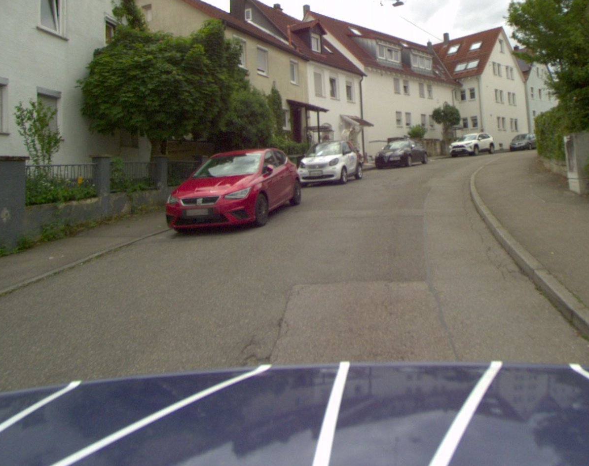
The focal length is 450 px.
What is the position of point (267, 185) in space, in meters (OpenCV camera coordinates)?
(-0.48, -0.93, 8.79)

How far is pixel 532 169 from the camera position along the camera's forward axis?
13.7 m

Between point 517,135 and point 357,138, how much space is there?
2527 cm

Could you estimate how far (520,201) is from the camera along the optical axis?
27.9 feet

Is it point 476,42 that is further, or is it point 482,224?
point 476,42

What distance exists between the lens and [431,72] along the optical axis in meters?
37.9

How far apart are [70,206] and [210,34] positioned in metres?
5.88

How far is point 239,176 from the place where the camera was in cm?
1044

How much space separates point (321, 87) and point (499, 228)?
1949 centimetres

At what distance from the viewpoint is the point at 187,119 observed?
38.0 ft

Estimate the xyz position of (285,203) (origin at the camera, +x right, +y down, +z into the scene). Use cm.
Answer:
(-13, -66, 990)

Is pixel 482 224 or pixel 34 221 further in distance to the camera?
pixel 34 221

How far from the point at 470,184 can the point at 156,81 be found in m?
8.79

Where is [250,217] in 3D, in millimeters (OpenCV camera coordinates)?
(-708, -291, 8018)

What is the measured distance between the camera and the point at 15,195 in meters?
8.31

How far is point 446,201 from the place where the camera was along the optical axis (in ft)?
34.3

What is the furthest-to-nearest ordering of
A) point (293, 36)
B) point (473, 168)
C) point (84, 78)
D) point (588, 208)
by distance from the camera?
point (293, 36) → point (473, 168) → point (84, 78) → point (588, 208)

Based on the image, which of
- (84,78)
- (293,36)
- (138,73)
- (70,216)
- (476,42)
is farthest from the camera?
(476,42)

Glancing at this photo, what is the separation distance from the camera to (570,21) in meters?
7.45

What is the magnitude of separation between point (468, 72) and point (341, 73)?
20.2 meters

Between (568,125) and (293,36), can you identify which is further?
(293,36)

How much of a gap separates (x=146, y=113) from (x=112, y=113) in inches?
31.8

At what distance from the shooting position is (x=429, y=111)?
3737 cm
